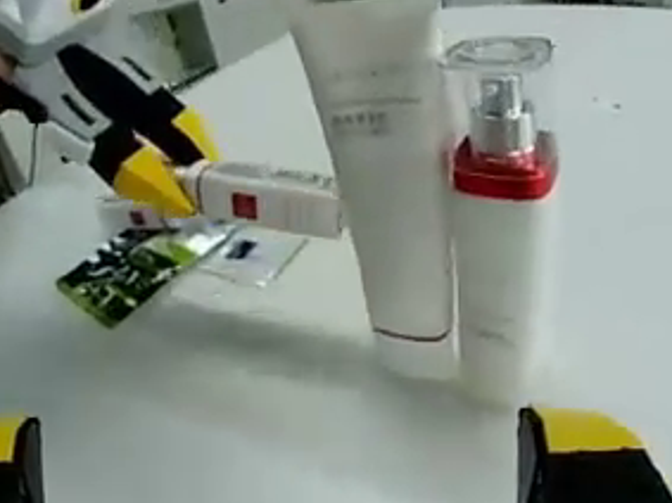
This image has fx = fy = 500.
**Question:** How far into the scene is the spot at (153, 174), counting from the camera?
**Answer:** ~26.5 cm

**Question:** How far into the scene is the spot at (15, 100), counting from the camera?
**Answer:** ~25.5 cm

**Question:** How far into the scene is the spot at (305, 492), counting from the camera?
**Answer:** ~22.0 cm

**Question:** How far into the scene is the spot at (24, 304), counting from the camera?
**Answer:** ~38.7 cm

